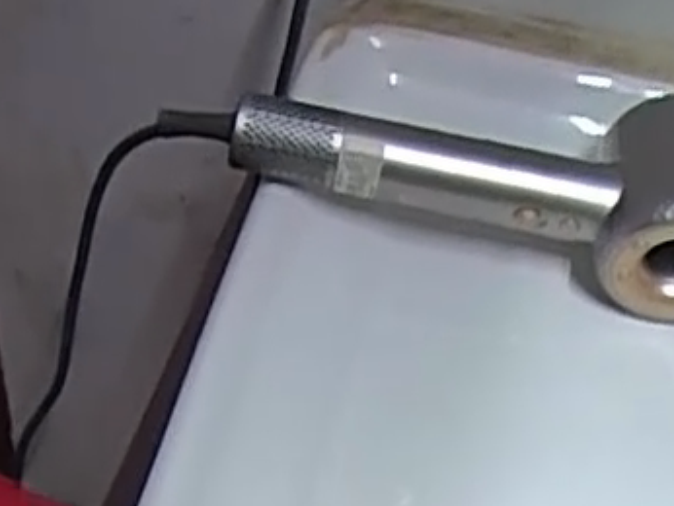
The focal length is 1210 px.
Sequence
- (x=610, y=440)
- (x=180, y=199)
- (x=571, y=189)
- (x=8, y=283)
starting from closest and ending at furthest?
1. (x=571, y=189)
2. (x=610, y=440)
3. (x=180, y=199)
4. (x=8, y=283)

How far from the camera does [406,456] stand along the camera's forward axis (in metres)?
0.68

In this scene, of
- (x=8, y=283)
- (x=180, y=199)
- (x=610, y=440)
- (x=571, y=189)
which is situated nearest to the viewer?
(x=571, y=189)

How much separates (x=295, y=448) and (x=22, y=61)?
1.056 ft

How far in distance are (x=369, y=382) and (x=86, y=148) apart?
290 millimetres

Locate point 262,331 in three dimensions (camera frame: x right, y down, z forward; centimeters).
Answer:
(-4.1, 4.3, 66.0)

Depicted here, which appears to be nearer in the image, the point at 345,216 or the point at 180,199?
the point at 345,216

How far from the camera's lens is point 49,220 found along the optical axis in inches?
35.55

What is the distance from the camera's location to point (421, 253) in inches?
24.11

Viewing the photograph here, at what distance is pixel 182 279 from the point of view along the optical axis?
911 mm

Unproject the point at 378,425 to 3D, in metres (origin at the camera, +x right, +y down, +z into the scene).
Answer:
(0.023, 0.096, 0.672)

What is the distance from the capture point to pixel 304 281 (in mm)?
636

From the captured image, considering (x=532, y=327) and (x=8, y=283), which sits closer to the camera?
(x=532, y=327)

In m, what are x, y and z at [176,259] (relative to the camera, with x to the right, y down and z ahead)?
(-0.120, 0.005, 0.896)

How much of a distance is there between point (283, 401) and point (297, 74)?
180 mm

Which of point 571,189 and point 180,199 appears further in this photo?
point 180,199

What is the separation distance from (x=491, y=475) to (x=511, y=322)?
0.314 feet

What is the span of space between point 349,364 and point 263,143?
0.473 feet

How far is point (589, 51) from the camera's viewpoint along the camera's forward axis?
67.3 centimetres

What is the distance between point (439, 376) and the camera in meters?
0.65

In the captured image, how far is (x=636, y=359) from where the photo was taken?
621mm

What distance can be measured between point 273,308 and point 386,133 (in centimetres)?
12.2

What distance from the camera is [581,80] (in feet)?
2.15
